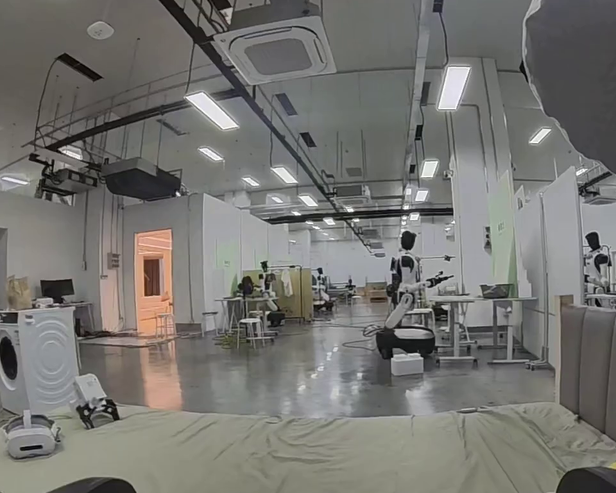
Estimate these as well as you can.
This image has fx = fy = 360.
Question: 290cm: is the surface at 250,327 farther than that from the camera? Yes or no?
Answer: Yes

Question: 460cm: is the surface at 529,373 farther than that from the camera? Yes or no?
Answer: No

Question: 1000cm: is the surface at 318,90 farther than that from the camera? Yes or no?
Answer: No

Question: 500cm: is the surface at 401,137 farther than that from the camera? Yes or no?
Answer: Yes

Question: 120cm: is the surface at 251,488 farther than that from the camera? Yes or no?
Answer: No

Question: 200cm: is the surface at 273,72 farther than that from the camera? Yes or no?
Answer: Yes

